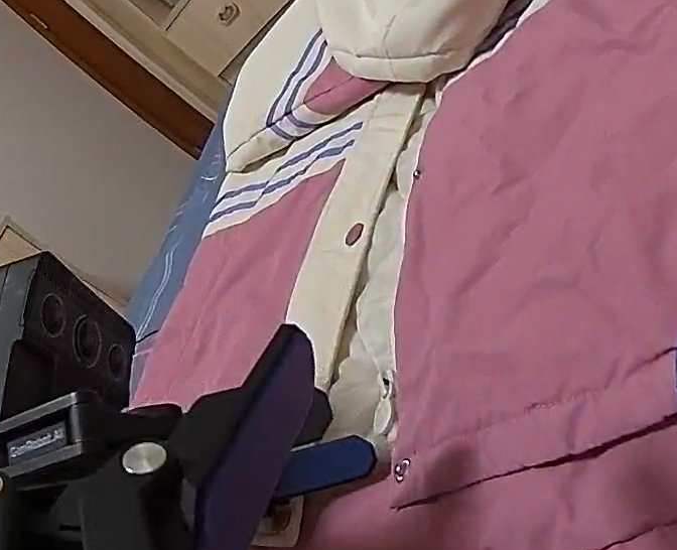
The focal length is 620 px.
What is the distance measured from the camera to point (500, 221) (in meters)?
0.257

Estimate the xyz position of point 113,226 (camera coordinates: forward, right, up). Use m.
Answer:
(2.296, -0.881, 0.157)

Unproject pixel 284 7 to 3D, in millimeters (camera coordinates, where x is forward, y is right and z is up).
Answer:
(1381, -150, 622)

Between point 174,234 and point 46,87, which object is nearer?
point 174,234

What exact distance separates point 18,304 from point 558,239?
0.210 meters

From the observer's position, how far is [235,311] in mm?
435

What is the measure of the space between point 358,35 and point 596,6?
8.06 inches

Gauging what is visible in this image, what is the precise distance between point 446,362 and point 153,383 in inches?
12.41

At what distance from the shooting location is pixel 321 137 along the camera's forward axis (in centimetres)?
49.8

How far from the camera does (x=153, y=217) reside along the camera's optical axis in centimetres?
242.6

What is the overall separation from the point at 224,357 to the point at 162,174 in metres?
2.244

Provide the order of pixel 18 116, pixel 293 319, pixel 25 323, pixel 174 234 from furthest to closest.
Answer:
pixel 18 116 > pixel 174 234 > pixel 293 319 > pixel 25 323

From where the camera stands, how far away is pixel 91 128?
7.672ft

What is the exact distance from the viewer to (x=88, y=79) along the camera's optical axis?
93.53 inches

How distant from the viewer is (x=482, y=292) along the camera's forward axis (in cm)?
24.7

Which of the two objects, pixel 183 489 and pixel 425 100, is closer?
pixel 183 489

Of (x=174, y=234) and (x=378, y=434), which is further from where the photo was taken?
(x=174, y=234)

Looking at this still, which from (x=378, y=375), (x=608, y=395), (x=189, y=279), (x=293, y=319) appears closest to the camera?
(x=608, y=395)

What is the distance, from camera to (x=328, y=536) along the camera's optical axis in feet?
0.834

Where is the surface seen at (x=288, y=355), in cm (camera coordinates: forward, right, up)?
(11.7, -1.0, -1.5)

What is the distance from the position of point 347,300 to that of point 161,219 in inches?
88.43

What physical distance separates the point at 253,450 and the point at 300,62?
48.4cm

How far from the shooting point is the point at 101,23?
57.28 inches
